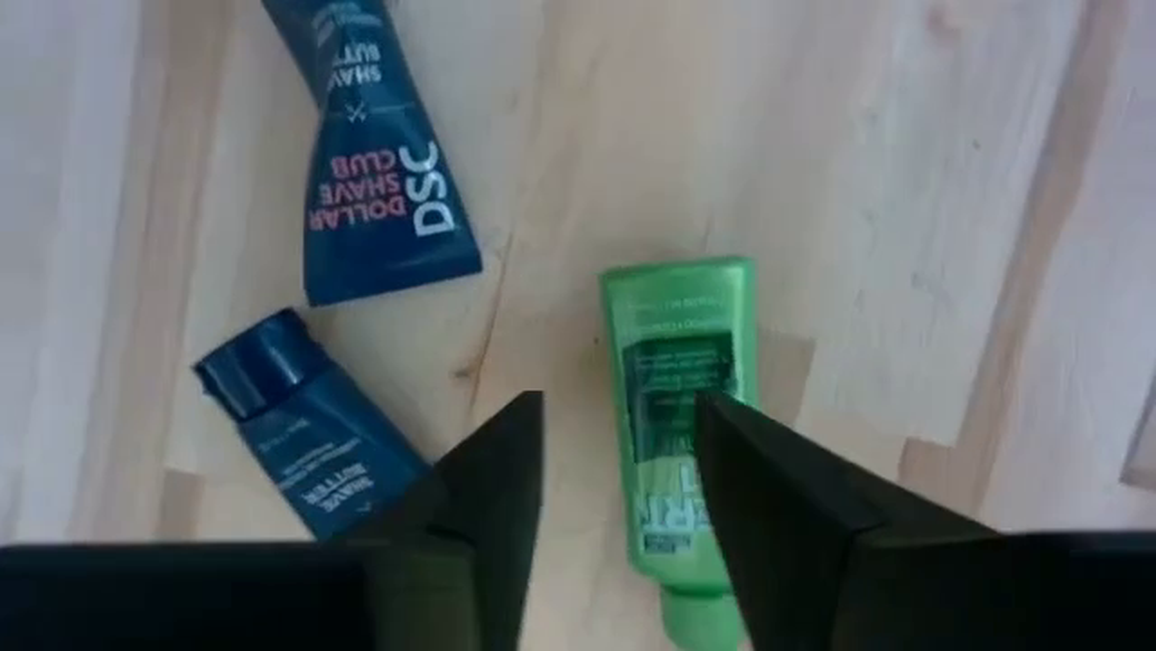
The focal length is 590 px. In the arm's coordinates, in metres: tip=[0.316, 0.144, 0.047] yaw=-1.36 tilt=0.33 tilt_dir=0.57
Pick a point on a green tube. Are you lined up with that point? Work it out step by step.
Green tube: at (681, 434)
Where the gripper would land: (636, 396)
Error right in the picture ≈ 0.010 m
Error up in the picture ≈ -0.008 m
Picture right, in the arm's axes = (cos(yaw), sin(yaw)) = (cos(-1.36), sin(-1.36)) = (0.209, -0.978)
Picture up, in the arm's axes = (-sin(yaw), cos(yaw)) = (0.978, 0.209)
Move = error right × picture right + error up × picture up = 0.010 × (0.209, -0.978) + (-0.008) × (0.978, 0.209) = (-0.006, -0.011) m
Goal = tip + move = (0.316, 0.144) + (-0.006, -0.011) = (0.310, 0.133) m
Distance to move = √((-0.006)² + (-0.011)²) = 0.013 m
Lined up (within 0.02 m)? 0.013 < 0.02, so yes
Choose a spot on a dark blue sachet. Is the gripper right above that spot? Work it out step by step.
Dark blue sachet: at (371, 172)
Where the gripper would land: (636, 396)
Error right in the picture ≈ -0.066 m
Error up in the picture ≈ 0.055 m
Picture right, in the arm's axes = (cos(yaw), sin(yaw)) = (cos(-1.36), sin(-1.36)) = (0.209, -0.978)
Picture up, in the arm's axes = (-sin(yaw), cos(yaw)) = (0.978, 0.209)
Move = error right × picture right + error up × picture up = -0.066 × (0.209, -0.978) + 0.055 × (0.978, 0.209) = (0.040, 0.076) m
Goal = tip + move = (0.316, 0.144) + (0.040, 0.076) = (0.356, 0.220) m
Distance to move = √(0.040² + 0.076²) = 0.086 m
Lined up (within 0.02 m)? 0.086 ≥ 0.02, so no
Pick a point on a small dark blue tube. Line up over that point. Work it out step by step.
Small dark blue tube: at (309, 434)
Where the gripper would land: (636, 396)
Error right in the picture ≈ -0.083 m
Error up in the picture ≈ -0.012 m
Picture right, in the arm's axes = (cos(yaw), sin(yaw)) = (cos(-1.36), sin(-1.36)) = (0.209, -0.978)
Picture up, in the arm's axes = (-sin(yaw), cos(yaw)) = (0.978, 0.209)
Move = error right × picture right + error up × picture up = -0.083 × (0.209, -0.978) + (-0.012) × (0.978, 0.209) = (-0.029, 0.079) m
Goal = tip + move = (0.316, 0.144) + (-0.029, 0.079) = (0.287, 0.223) m
Distance to move = √((-0.029)² + 0.079²) = 0.084 m
Lined up before the move (within 0.02 m)? 0.084 ≥ 0.02, so no
